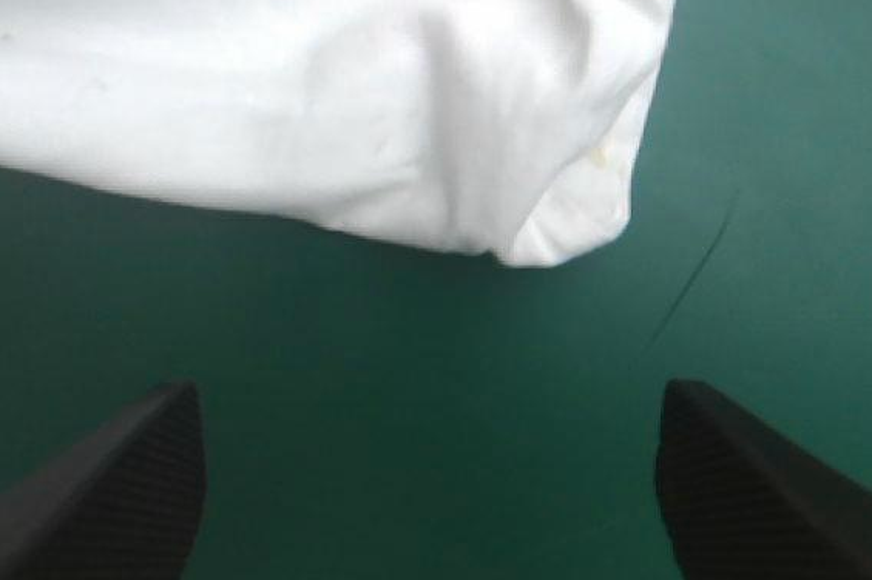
How far do I need to slide sideways to line up with the T-shirt seen at <232, 73>, in metres? Number only. Count right as positive.
Answer: -0.041
How far does the hand have to reach forward to get level with the T-shirt seen at <232, 73>, in metres? Number only.
Answer: 0.063
Where is the T-shirt seen at <232, 73> vertically relative to where my hand is pointing, in the wrist camera image, in metres? Number only. Use signs: + is down.
Answer: -0.048
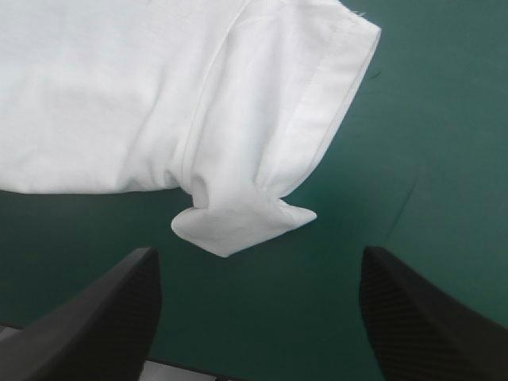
How far do I need to slide sideways to line up with the sleeve seen at <317, 96>, in metres? Number only. Use signs: + is right.
Answer: 0.038
How far does the hand have to reach forward to get level with the cuff seen at <239, 225>, in metres? Number only.
Answer: 0.092
Where is the sleeve seen at <317, 96> vertically relative to where my hand is pointing, in the wrist camera image, in metres? Number only. Positive means down.
Answer: -0.031
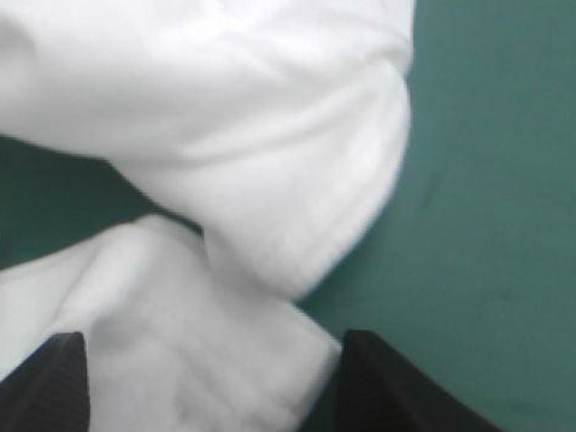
How far do I need to slide sideways to line up with the cover seen at <78, 96>, in metres? Number only. Count right as positive.
Answer: -0.023
Where is the T-shirt seen at <180, 77> vertically relative to where my hand is pointing, in the wrist camera image, in metres? Number only. Count down as positive.
Answer: -0.060
